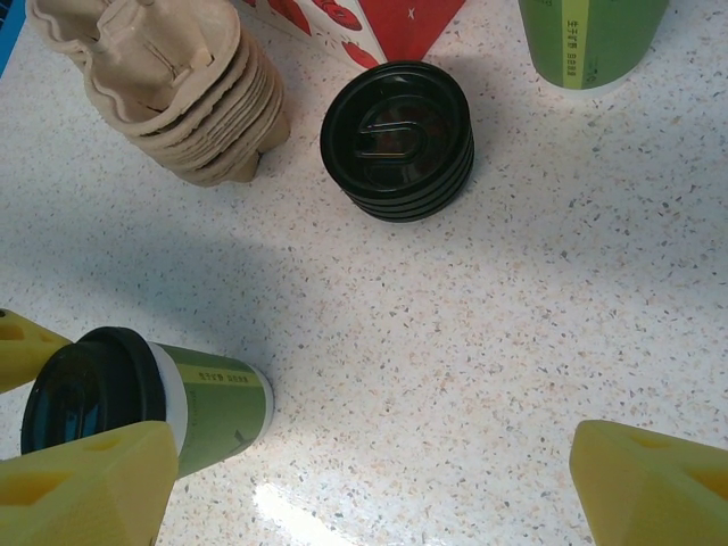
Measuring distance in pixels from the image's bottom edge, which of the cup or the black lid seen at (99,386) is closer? the black lid
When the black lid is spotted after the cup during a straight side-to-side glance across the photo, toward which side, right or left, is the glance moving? left
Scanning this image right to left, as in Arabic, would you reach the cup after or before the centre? before
